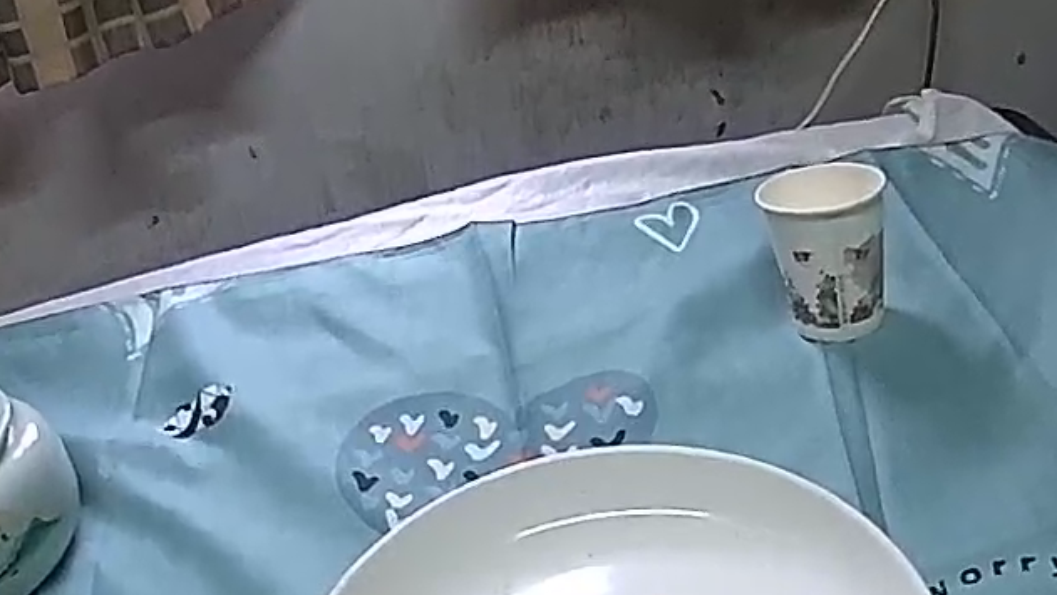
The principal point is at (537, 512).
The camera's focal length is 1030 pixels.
1. What are the camera-frame x, y, z coordinates of the paper cup, in inches? The axes are x right, y down, z forward.
(5.9, -4.1, 20.5)
